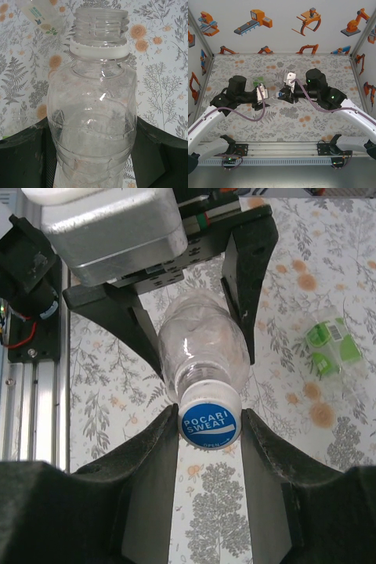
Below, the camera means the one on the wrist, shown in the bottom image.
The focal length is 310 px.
claw tip to the blue cap @ x=209, y=421 distance (cm) = 1.5
